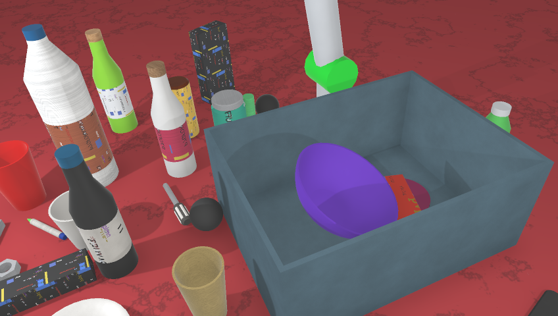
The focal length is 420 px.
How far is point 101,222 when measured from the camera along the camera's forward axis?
0.59 meters

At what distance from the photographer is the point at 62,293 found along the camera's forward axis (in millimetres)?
641

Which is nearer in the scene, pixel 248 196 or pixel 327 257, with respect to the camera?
pixel 327 257

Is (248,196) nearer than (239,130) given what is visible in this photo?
No

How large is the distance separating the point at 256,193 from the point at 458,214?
0.37 m

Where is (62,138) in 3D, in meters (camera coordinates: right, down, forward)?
(-0.382, -0.034, 0.744)

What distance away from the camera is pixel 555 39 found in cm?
123.0

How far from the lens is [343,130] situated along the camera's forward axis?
786 millimetres

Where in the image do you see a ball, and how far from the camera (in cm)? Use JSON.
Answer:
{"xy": [206, 214], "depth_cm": 69.1}

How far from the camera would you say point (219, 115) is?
867 millimetres

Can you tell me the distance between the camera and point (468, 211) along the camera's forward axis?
0.54 m

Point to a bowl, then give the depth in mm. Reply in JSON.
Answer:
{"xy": [343, 191], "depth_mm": 666}

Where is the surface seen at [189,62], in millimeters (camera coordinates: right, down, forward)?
(-264, -279, 1239)

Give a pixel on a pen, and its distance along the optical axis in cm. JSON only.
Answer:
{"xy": [47, 228], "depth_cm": 73.7}

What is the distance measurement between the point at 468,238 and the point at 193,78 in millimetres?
833

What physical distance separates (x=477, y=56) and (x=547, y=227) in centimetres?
62.9

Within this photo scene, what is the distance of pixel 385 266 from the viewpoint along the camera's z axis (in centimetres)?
53.6

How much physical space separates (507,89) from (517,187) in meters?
0.57

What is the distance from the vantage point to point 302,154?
0.60 meters
